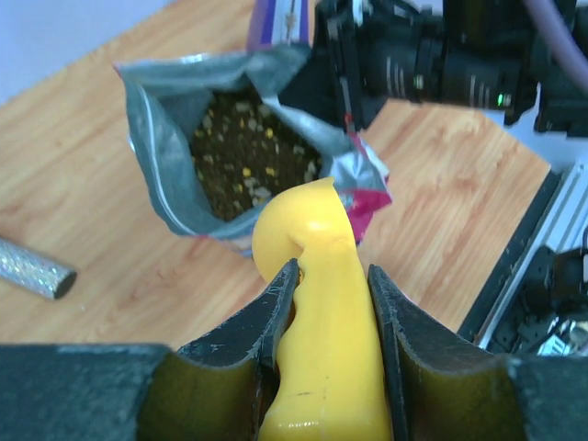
Measured from the camera, the spot at 560,124 is 23 cm away.
The spot at 348,117 has a depth from the camera of 31 cm.
Of the two, the spot at 349,251 and the spot at 537,308, the one nearest the camera is the spot at 349,251.
The spot at 497,102 appears at a camera distance of 25 cm.
